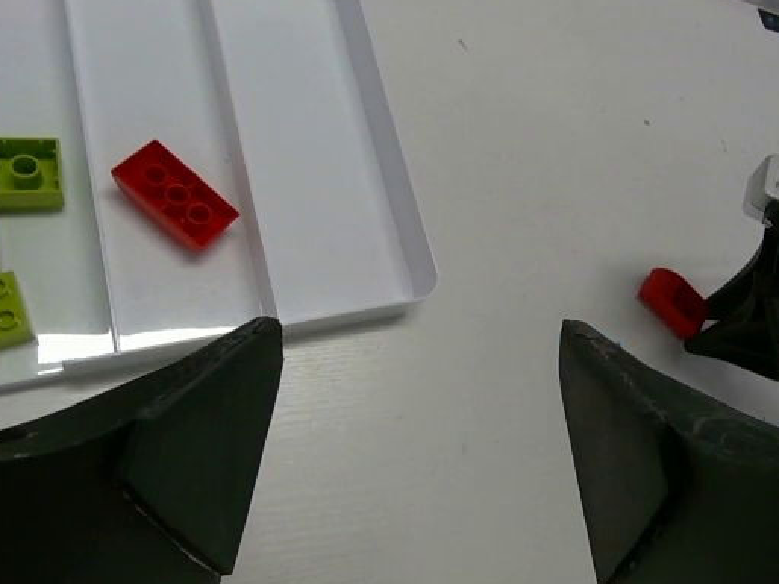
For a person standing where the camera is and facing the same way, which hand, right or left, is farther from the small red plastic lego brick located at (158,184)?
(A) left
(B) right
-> B
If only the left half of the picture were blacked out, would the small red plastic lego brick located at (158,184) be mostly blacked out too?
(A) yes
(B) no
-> A
